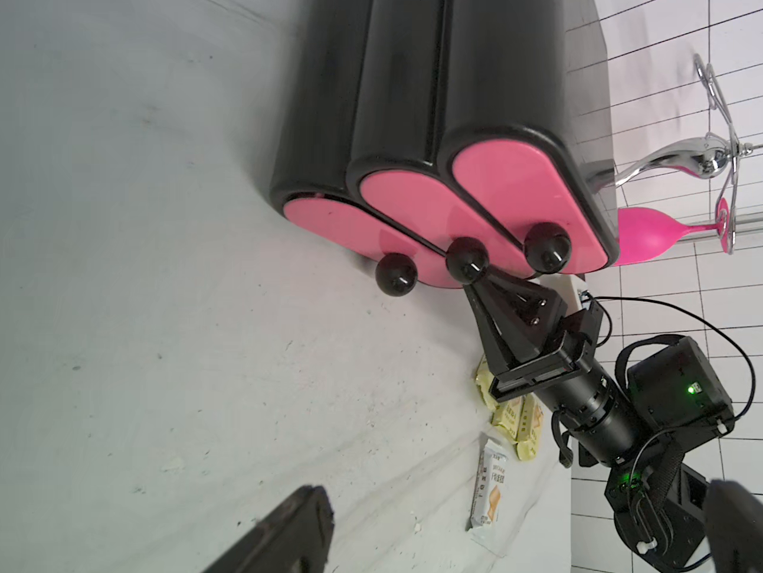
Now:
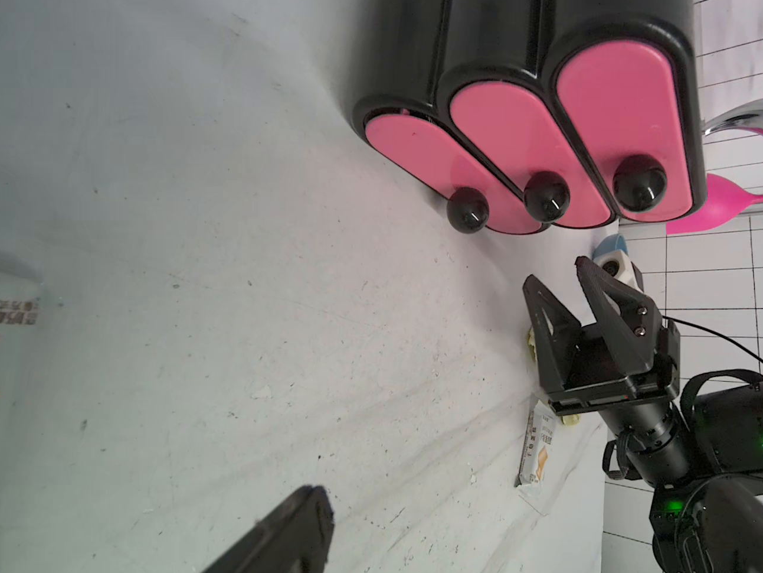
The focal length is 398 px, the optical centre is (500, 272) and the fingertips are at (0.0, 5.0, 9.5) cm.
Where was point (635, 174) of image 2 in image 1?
[541, 241]
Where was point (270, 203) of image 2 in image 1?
[182, 279]
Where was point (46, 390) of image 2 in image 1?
out of view
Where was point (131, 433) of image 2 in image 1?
[21, 522]
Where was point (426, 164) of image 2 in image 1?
[352, 235]
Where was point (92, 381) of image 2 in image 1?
out of view
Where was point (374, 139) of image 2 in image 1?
[293, 217]
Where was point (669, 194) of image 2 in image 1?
[579, 253]
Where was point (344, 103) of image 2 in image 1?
[261, 182]
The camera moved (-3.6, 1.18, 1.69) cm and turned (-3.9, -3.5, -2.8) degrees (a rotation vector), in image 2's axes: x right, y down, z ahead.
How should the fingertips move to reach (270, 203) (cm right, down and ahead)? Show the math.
Same point in image 1: (182, 279)
Lens distortion: small
With the camera's turn undone = (182, 279) rotated by (3.9, 3.5, 2.8) degrees = (220, 238)
Shift in x = 220 - 270 = -50 px
Pixels from centre = 220 - 500 = -280 px
Depth = (focal length * move right - pixels from centre * move ahead) / shift = (398 * (-3.6) - (-280) * 1.69) / (-50) = (-1432.8 - (-473.2)) / (-50) = -959.6 / (-50) = 19.2 cm
Right of the camera ~ -11.2 cm
Down from the camera ~ -3.1 cm
Offset = (right, down, depth) - fingertips = (-11.2, -3.1, 19.2) - (0.0, 5.0, 9.5) = (-11.2, -8.1, 9.7) cm
Between the fingers? no
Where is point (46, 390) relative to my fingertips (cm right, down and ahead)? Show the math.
Same point in image 1: out of view, so can't triangulate
Depth by eye ~ 12.7 cm
Right of the camera ~ -14.6 cm
Down from the camera ~ 3.5 cm
Offset = (right, down, depth) - fingertips = (-14.6, 3.5, 12.7) - (0.0, 5.0, 9.5) = (-14.6, -1.5, 3.2) cm
Between the fingers? no
